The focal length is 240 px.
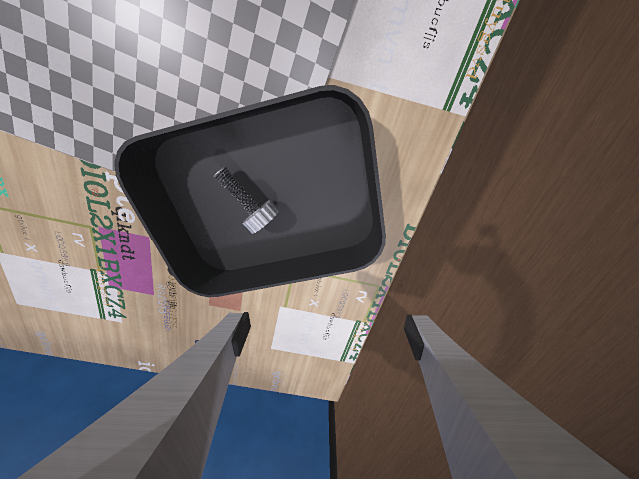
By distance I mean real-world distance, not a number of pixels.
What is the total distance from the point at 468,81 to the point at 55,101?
248mm

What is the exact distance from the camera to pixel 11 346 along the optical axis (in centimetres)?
24.1

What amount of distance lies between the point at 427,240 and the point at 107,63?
2.889 ft

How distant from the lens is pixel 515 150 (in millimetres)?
715

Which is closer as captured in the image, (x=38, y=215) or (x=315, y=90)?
(x=315, y=90)

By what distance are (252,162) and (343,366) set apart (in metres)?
0.216

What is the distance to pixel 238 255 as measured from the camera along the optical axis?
0.186 m

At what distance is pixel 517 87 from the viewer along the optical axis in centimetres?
64.6

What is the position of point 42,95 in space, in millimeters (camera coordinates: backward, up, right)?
(-143, 87, -167)

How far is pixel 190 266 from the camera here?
0.173 meters

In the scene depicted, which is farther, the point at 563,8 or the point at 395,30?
the point at 563,8

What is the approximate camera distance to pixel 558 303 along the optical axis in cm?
96.1

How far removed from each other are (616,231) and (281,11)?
49.62 inches

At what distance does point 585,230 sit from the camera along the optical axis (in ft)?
2.697

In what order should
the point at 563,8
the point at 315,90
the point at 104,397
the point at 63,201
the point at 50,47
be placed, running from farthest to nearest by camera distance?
the point at 563,8 → the point at 104,397 → the point at 63,201 → the point at 50,47 → the point at 315,90

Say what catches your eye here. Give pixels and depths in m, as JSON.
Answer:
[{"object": "bolt", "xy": [247, 202], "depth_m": 0.150}, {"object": "tray", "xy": [274, 166], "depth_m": 0.156}]

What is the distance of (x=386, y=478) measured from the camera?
1.621 meters

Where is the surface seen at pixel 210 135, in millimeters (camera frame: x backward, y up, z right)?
(-149, 65, -68)
